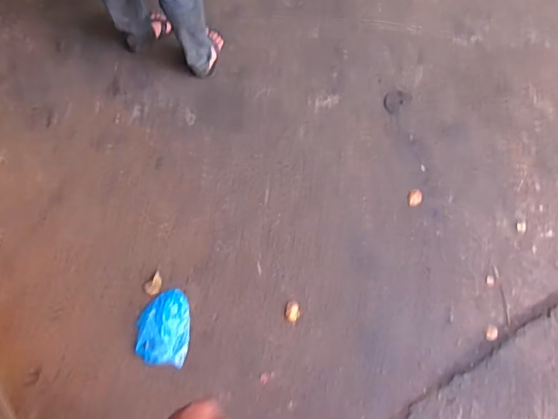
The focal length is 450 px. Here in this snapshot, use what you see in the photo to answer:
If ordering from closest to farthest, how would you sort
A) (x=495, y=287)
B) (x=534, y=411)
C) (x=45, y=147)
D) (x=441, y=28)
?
(x=534, y=411) → (x=495, y=287) → (x=45, y=147) → (x=441, y=28)

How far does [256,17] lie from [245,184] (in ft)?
2.643

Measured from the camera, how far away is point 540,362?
1393 millimetres

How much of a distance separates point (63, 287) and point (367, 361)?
97.2 cm

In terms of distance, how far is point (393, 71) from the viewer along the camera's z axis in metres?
1.845

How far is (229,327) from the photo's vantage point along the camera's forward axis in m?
1.415

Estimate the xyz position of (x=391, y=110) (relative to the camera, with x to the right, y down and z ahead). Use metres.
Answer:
(0.446, -0.390, 1.758)

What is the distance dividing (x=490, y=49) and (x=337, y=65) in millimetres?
685

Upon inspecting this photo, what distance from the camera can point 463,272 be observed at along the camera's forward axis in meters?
1.504

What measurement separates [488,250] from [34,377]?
4.840 feet

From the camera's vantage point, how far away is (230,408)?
1.321 metres

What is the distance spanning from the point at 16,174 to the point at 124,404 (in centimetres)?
87.7

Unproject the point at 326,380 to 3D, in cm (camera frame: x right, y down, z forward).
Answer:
(14.6, 51.7, 136.1)

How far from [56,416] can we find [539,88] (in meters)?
2.097

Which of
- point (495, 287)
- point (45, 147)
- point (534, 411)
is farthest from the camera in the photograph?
point (45, 147)

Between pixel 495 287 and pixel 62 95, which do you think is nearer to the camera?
pixel 495 287

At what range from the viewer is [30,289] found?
1430 mm

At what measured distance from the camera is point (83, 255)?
1.496 meters

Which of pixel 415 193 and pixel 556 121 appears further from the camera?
pixel 556 121

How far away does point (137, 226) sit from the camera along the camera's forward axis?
5.071ft

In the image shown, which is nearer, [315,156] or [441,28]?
[315,156]

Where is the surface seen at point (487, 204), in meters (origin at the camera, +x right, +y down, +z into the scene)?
(0.762, -0.018, 1.609)

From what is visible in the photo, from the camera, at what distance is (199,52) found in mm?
1702
